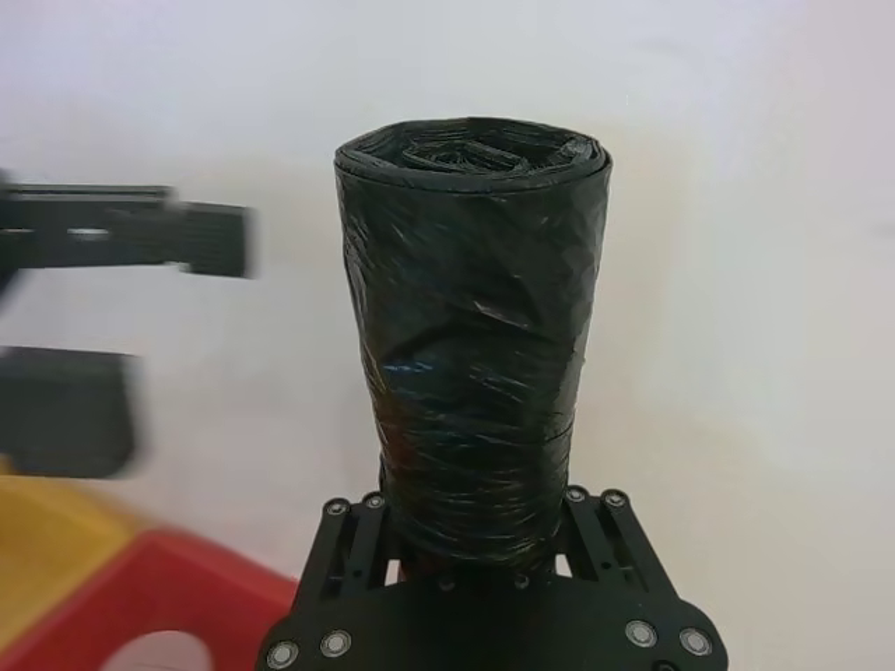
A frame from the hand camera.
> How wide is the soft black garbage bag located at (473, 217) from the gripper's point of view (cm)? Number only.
4.2
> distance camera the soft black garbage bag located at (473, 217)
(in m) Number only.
0.079
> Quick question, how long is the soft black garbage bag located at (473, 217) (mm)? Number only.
95
